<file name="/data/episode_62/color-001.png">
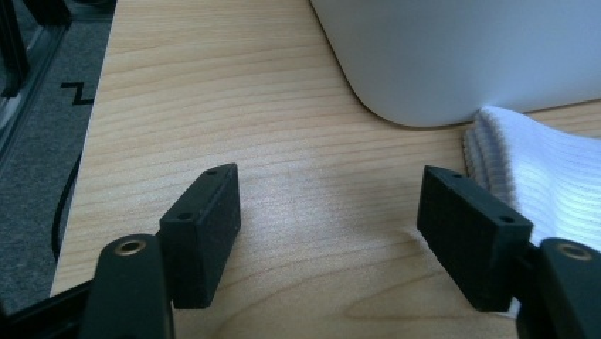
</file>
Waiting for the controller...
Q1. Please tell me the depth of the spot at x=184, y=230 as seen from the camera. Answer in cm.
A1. It's 7.5 centimetres away.

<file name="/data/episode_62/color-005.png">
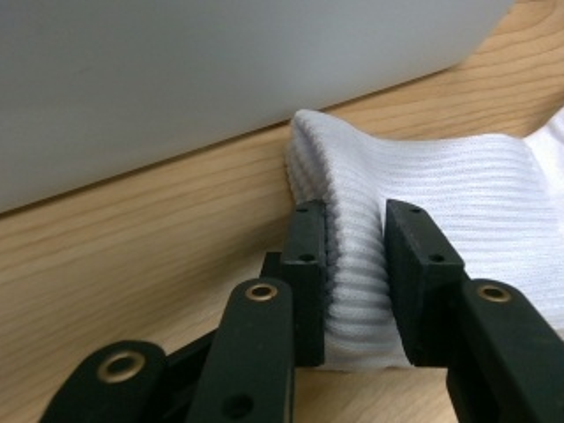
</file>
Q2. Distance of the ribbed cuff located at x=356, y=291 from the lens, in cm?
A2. 9.5 centimetres, roughly.

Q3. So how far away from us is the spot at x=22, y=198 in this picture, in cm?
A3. I'd say 14.0 centimetres.

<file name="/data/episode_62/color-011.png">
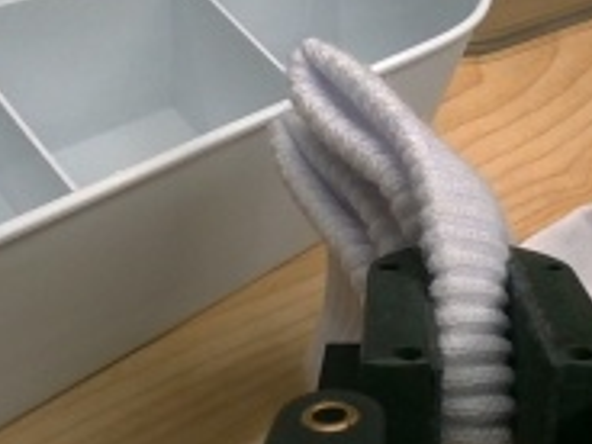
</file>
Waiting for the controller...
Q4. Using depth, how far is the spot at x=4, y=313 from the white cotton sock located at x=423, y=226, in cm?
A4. Looks like 12.8 centimetres.

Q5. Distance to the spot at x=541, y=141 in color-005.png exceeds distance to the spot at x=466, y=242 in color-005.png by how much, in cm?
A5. 3.9 centimetres behind.

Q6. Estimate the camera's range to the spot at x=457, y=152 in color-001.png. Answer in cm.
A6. Around 18.9 centimetres.

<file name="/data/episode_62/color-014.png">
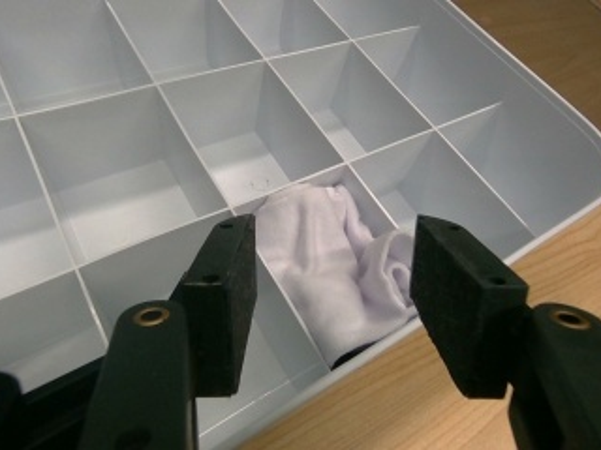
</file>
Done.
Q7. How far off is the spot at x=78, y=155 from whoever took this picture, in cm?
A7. Depth: 23.8 centimetres.

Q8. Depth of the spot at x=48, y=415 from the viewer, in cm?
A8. The depth is 6.2 centimetres.

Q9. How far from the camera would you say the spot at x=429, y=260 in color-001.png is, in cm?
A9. 15.6 centimetres from the camera.

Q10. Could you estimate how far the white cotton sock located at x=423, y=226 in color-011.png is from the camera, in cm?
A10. 11.6 centimetres from the camera.

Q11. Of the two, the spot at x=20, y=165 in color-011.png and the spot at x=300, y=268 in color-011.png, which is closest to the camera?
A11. The nearer one is the spot at x=20, y=165 in color-011.png.

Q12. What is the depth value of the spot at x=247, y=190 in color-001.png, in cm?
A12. Estimated at 16.7 centimetres.

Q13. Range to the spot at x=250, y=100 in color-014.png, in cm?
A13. Its depth is about 28.4 centimetres.

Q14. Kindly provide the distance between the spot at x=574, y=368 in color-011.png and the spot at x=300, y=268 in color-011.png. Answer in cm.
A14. 23.1 centimetres or so.

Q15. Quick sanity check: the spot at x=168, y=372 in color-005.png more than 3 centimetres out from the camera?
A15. Yes

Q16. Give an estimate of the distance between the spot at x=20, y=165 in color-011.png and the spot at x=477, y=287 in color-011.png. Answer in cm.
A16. I get 19.6 centimetres.

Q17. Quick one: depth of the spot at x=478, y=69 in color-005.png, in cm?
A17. It's about 24.3 centimetres away.

